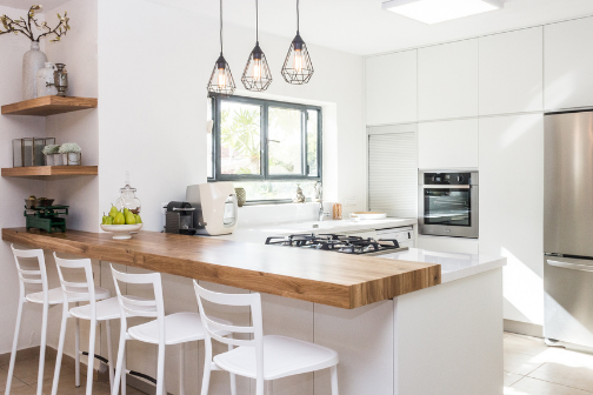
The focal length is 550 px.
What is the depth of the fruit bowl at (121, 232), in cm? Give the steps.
Edges: (100, 226), (142, 226)
Real span: about 24.6 cm
Span in the image = 142 - 100 = 42 px
Distance from the camera = focal length * real span / span in the image = 550 * 24.6 / 42 = 322.1 cm
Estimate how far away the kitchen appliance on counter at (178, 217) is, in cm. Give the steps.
Edges: (180, 201), (180, 234)
Real span: about 21.7 cm
Span in the image = 234 - 201 = 33 px
Distance from the camera = focal length * real span / span in the image = 550 * 21.7 / 33 = 361.7 cm
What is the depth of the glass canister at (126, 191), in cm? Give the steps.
Edges: (128, 171), (128, 209)
Real span: about 23.7 cm
Span in the image = 209 - 171 = 38 px
Distance from the camera = focal length * real span / span in the image = 550 * 23.7 / 38 = 343.0 cm
